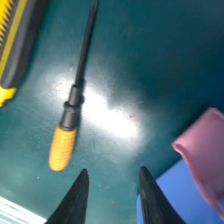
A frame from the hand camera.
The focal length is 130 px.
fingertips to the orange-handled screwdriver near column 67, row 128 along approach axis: 4cm.
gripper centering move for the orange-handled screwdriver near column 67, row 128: 4cm left / 1cm up.
